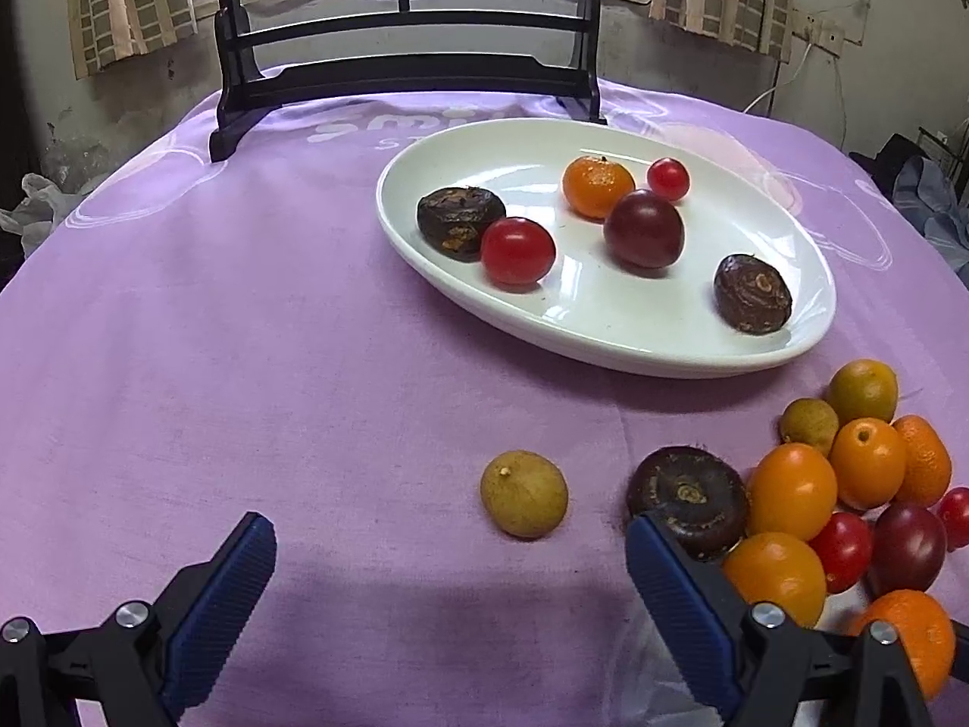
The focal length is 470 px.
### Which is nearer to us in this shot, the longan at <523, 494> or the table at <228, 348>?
longan

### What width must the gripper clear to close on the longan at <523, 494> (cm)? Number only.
2.7

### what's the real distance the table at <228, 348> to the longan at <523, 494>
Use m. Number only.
0.141

